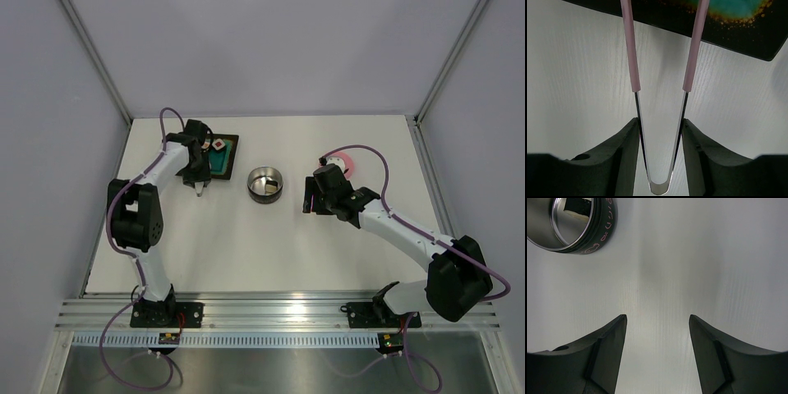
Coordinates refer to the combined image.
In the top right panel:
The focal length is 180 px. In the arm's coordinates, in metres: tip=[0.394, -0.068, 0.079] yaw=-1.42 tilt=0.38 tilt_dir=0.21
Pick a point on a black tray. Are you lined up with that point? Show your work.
Black tray: at (739, 36)
Where the gripper would land: (664, 88)
Offset right in the image: about 0.064 m
Offset up in the image: about 0.062 m
Image right, in the arm's axes = (cos(yaw), sin(yaw)) = (cos(-1.42), sin(-1.42)) = (0.150, -0.989)
Image up, in the arm's axes = (-sin(yaw), cos(yaw)) = (0.989, 0.150)
Move = offset right * image right + offset up * image up = 0.064 * (0.150, -0.989) + 0.062 * (0.989, 0.150) = (0.071, -0.054) m
Target = tip + move = (0.394, -0.068) + (0.071, -0.054) = (0.465, -0.122) m
Length of the move = sqrt(0.071^2 + (-0.054)^2) = 0.089 m
Lined up (within 0.02 m)? 0.089 >= 0.02, so no
